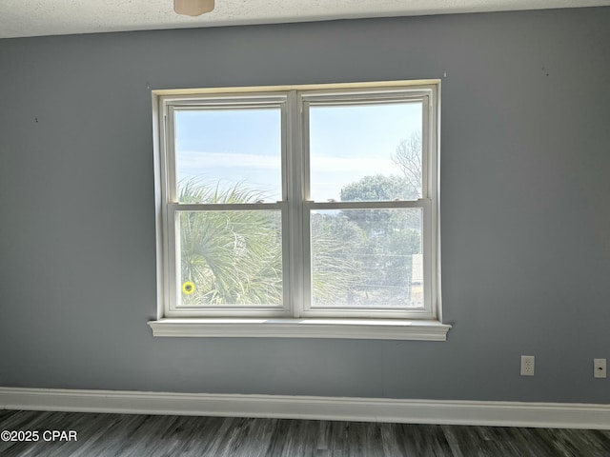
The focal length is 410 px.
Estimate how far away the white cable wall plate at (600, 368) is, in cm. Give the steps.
Opposite edges: (600, 358), (600, 378)
Real size ≈ 12.1 cm
Size in pixels = 378 - 358 = 20 px
Distance = focal length × real size / size in pixels = 410 × 12.1 / 20 = 248.1 cm
